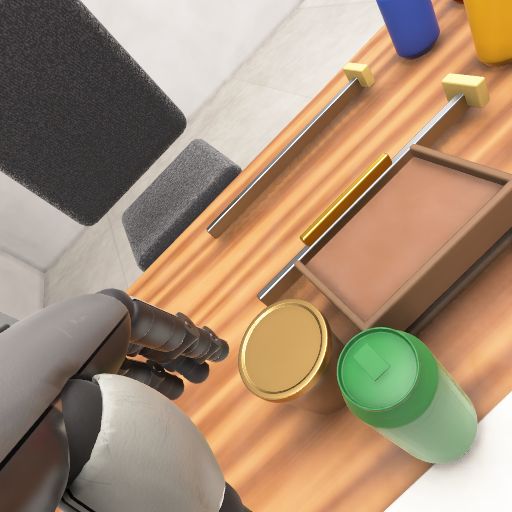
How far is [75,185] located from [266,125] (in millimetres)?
1618

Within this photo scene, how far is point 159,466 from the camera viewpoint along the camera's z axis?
0.07 m

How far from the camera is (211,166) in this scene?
1282 millimetres

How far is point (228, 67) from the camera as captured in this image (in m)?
3.20

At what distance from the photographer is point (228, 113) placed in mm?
2857

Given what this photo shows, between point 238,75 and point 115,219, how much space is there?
1585mm

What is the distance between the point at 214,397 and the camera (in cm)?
46.3

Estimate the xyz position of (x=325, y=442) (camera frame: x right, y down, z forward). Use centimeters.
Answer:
(6.6, 17.6, 35.4)

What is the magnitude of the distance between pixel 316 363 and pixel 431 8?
547mm

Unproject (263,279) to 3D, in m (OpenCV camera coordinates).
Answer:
(0.010, 0.033, 0.526)

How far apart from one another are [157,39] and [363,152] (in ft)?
9.63

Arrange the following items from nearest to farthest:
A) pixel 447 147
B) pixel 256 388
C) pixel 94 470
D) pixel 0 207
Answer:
pixel 94 470 < pixel 256 388 < pixel 447 147 < pixel 0 207

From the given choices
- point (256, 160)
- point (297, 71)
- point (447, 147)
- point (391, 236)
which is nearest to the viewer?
point (391, 236)

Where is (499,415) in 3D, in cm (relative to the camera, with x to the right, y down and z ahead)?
(18.5, 12.1, 28.5)

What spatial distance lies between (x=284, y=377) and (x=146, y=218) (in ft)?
3.80

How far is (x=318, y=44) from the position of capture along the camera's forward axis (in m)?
2.58

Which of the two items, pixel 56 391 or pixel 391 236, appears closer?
pixel 56 391

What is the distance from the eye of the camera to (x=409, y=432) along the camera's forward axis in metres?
0.23

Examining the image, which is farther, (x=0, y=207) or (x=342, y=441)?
(x=0, y=207)

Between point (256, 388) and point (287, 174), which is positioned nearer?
point (256, 388)

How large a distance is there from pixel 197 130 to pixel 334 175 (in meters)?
2.71

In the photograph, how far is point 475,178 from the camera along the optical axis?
0.34 metres

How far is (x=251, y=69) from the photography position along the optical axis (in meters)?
3.07
